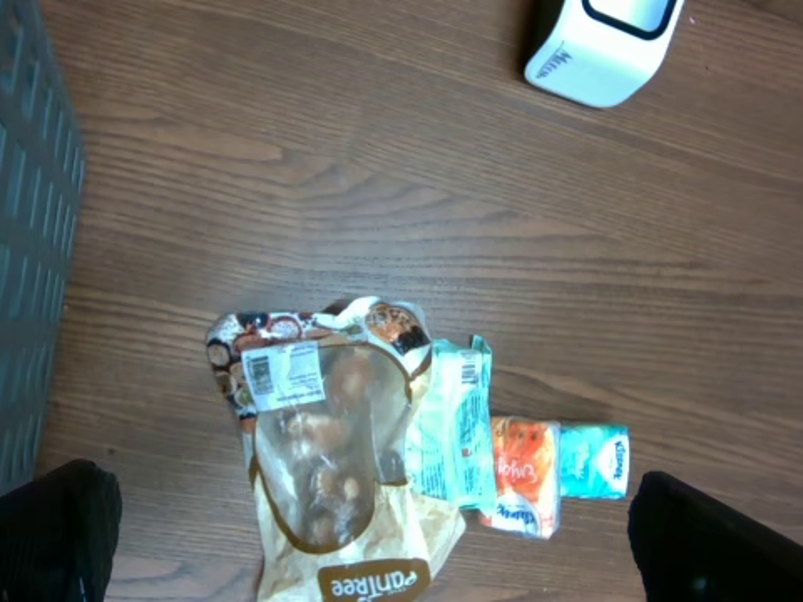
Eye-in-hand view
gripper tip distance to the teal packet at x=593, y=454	355 mm
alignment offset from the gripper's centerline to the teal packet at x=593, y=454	165 mm to the right, 204 mm down
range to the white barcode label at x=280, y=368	338 mm
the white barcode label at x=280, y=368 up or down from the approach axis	down
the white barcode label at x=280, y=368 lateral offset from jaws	56 mm to the left
